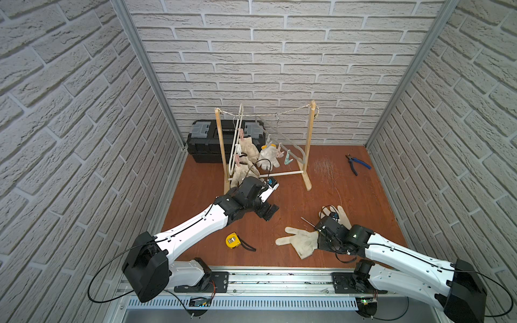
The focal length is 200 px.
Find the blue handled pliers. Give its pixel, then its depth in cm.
(351, 160), 114.7 cm
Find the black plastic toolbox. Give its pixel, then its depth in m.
(202, 144), 1.005 m
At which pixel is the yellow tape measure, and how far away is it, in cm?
(233, 240), 83.3 cm
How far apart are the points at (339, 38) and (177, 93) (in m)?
0.804
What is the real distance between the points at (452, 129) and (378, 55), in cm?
42.7
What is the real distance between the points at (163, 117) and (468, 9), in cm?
132.5
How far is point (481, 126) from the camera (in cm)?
60.4
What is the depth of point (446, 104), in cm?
72.6
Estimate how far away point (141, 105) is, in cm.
85.9
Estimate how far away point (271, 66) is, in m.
0.899
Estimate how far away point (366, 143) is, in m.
1.242
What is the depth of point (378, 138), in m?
1.174
